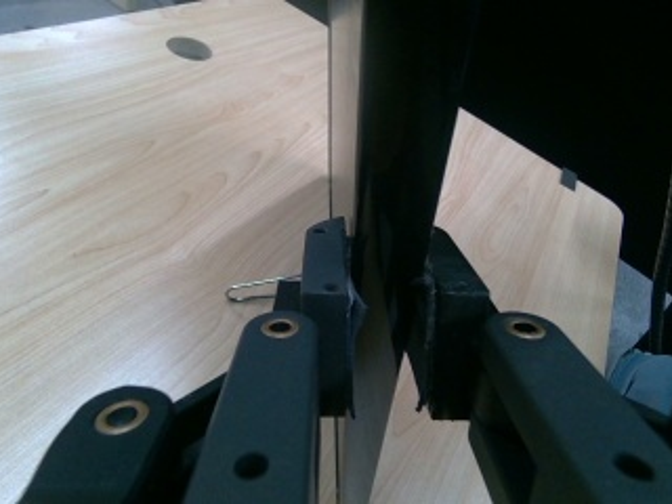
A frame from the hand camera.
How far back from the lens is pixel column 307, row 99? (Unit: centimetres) ~50.6cm
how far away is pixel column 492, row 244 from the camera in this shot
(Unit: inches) ~17.4in
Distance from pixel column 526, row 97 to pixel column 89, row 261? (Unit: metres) ~0.823m
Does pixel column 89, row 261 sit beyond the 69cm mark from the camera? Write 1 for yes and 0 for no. 0
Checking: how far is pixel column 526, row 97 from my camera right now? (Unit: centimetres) ~85.7cm
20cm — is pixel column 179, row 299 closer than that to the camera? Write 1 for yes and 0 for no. 0
